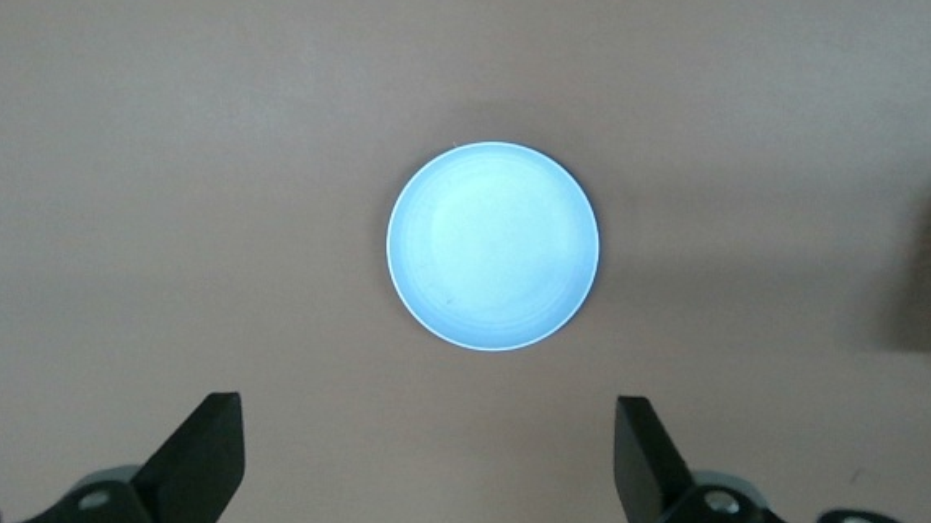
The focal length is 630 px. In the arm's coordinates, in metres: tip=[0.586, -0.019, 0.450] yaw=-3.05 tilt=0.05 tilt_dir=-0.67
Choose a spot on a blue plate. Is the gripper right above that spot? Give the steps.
Blue plate: pixel (493, 248)
Going straight down, the gripper lands at: (475, 234)
Error right in the image ~ 0.017 m
Error up in the image ~ -0.014 m
Image right, in the arm's axes = (cos(yaw), sin(yaw)) = (cos(-3.05), sin(-3.05)) = (-0.996, -0.091)
Image up, in the arm's axes = (-sin(yaw), cos(yaw)) = (0.091, -0.996)
Move = error right * image right + error up * image up = 0.017 * (-0.996, -0.091) + (-0.014) * (0.091, -0.996) = (-0.018, 0.012) m
Goal = tip + move = (0.586, -0.019) + (-0.018, 0.012) = (0.568, -0.007) m
Length of the move = sqrt((-0.018)**2 + 0.012**2) = 0.022 m
Lined up (within 0.02 m)? 0.022 >= 0.02, so no
